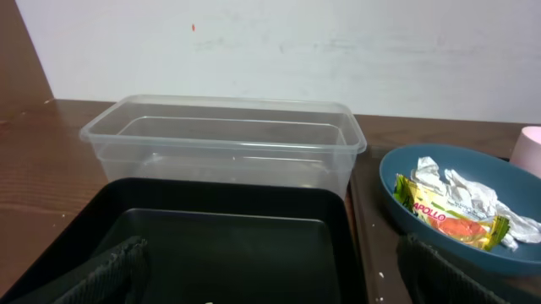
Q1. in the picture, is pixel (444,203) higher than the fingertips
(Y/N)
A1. Y

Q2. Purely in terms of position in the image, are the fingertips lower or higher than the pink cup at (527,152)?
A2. lower

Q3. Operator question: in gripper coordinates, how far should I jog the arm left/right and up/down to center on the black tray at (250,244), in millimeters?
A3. 23 millimeters to the left; 147 millimeters down

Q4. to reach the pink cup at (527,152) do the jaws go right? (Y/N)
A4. Y

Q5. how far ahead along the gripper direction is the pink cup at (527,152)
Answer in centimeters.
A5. 24.2 centimeters

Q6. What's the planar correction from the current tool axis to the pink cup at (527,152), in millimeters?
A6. 325 millimeters to the right; 80 millimeters down

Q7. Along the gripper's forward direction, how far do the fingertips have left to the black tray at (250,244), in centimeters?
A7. 15.1 centimeters

